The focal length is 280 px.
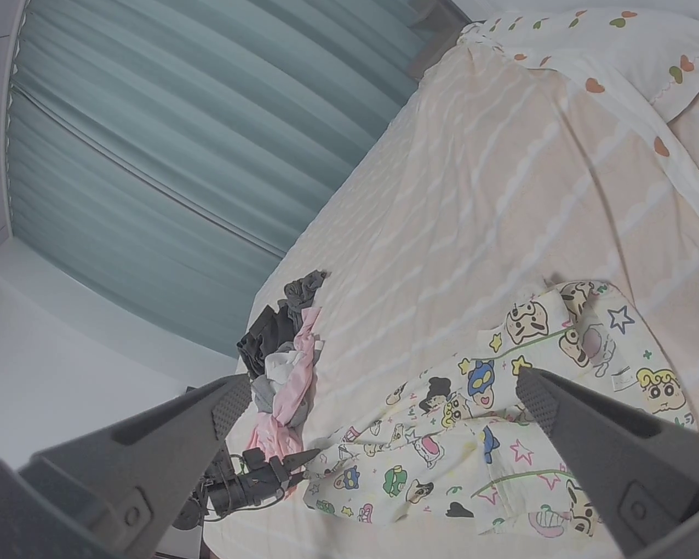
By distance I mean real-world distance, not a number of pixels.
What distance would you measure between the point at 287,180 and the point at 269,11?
35.79 inches

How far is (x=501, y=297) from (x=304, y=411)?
0.523 metres

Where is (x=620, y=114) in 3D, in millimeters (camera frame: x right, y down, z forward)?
(286, -164, 185)

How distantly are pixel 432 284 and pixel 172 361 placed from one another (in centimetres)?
278.5

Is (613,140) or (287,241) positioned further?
(287,241)

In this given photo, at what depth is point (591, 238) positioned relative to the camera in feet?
0.745

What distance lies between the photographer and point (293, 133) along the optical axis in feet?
4.546

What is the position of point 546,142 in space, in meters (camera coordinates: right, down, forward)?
(0.231, -0.155, 0.259)

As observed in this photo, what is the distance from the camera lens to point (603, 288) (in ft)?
0.690

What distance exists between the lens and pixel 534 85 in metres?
0.271

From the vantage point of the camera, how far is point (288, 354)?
0.771m

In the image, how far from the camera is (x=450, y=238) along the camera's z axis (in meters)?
0.457

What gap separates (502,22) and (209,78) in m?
1.379

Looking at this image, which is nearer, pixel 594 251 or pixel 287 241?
pixel 594 251

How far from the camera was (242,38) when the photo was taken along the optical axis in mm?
1030

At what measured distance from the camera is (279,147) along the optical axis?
1432 millimetres

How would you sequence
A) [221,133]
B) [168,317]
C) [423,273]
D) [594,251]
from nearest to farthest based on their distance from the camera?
[594,251] → [423,273] → [221,133] → [168,317]

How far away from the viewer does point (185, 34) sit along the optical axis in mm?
982

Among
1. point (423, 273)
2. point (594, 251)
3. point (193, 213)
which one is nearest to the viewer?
point (594, 251)

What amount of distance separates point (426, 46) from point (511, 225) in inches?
52.22

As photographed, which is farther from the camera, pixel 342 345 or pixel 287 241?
pixel 287 241

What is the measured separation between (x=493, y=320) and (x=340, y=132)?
1367 millimetres

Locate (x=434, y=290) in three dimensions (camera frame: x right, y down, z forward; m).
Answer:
(0.139, 0.020, 0.453)
